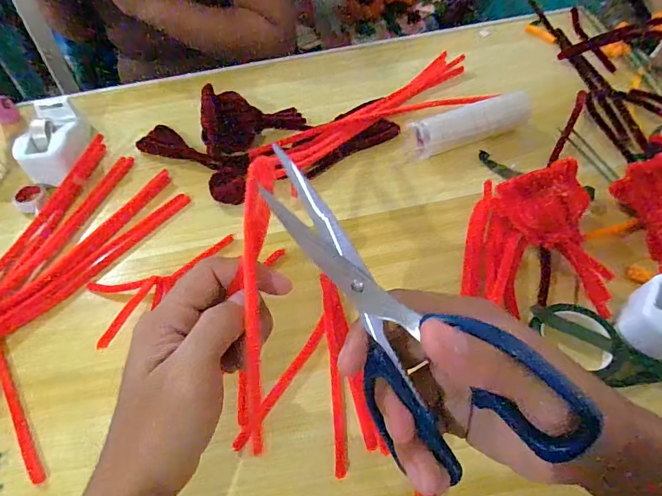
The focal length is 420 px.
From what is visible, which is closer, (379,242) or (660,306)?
(660,306)

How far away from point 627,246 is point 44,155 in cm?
54.4

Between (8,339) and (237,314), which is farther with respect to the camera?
(8,339)

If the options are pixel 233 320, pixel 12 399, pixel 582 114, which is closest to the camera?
pixel 233 320

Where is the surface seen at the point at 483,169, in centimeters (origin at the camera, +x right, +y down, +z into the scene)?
(14.7, -7.5, 42.6)

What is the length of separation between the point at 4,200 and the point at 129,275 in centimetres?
18.6

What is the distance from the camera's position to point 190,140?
463 millimetres

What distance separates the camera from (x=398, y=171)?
432 millimetres

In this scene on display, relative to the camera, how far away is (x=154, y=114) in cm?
47.8

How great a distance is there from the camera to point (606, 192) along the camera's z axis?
1.306 feet

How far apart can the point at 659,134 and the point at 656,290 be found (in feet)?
0.69

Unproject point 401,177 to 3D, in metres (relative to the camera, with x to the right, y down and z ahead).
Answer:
(0.069, -0.069, 0.428)

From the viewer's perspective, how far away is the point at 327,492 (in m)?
0.27

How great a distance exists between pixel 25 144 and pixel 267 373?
338 millimetres

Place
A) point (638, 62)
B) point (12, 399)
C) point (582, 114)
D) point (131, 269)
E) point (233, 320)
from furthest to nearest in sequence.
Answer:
1. point (638, 62)
2. point (582, 114)
3. point (131, 269)
4. point (12, 399)
5. point (233, 320)

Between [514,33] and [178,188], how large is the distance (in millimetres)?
457

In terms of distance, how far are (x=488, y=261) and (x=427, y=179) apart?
0.362 ft

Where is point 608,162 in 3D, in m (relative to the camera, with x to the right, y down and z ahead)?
(0.264, -0.081, 0.426)

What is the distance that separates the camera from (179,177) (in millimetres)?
431

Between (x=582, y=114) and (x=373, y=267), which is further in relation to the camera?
(x=582, y=114)

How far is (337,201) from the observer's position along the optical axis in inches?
16.26

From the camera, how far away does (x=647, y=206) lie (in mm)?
366

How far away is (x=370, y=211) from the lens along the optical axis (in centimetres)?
40.5
